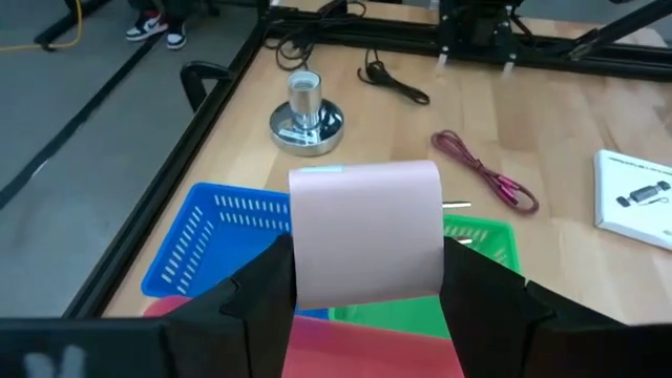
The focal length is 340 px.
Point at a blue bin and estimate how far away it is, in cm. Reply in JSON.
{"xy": [232, 219], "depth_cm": 35.6}
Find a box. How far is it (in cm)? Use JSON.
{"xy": [633, 180], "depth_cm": 39.6}
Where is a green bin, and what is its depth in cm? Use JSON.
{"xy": [410, 315], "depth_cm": 30.8}
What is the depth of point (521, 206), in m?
0.389
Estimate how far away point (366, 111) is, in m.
0.485
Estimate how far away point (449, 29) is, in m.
0.572
